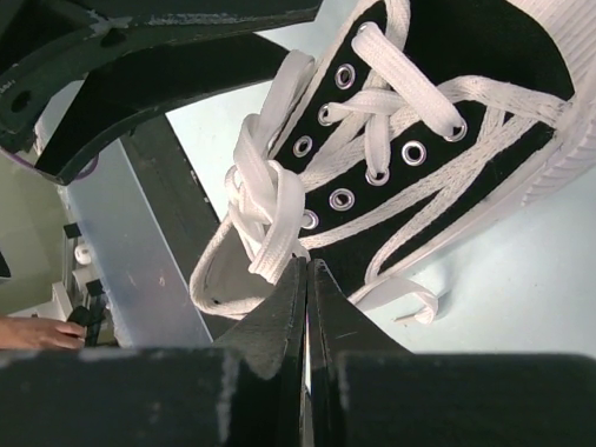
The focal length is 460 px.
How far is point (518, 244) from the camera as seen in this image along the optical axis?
0.609ft

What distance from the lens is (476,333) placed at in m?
0.21

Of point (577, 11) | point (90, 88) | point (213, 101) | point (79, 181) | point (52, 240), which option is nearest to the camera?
point (577, 11)

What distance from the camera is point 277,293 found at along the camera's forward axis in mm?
110

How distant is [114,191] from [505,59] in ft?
1.90

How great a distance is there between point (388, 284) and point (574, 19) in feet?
0.42

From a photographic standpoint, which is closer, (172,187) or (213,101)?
(213,101)

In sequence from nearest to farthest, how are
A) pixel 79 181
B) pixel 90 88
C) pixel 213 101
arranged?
pixel 90 88
pixel 213 101
pixel 79 181

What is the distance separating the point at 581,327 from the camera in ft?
0.57

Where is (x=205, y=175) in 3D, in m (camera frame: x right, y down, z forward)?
(-0.080, -0.041, 0.400)

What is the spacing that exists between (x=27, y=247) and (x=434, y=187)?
2.12m

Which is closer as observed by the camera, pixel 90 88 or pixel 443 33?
pixel 443 33

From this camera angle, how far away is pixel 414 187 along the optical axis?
6.22 inches

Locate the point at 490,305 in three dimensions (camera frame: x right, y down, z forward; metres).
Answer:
(0.086, 0.037, 0.204)

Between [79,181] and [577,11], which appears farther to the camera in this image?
[79,181]

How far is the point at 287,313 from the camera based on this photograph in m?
0.10

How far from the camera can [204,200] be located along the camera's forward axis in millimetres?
408

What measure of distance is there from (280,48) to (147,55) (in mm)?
62

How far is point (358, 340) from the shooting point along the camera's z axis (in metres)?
0.08

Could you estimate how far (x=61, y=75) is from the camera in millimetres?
139

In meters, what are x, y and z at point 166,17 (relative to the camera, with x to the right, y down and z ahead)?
(-0.042, -0.067, 0.147)

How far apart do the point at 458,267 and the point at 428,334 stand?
0.154 feet

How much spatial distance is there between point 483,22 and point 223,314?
0.17 m
